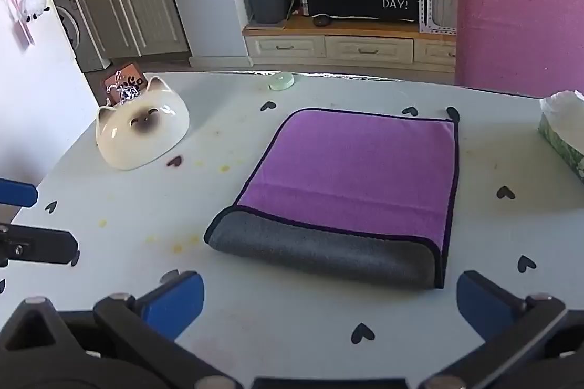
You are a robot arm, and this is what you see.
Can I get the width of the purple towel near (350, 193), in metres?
0.295
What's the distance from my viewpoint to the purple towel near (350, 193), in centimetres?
54.0
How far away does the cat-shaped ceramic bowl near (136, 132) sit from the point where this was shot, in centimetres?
59.1
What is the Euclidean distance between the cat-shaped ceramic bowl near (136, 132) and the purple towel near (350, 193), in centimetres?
36.8
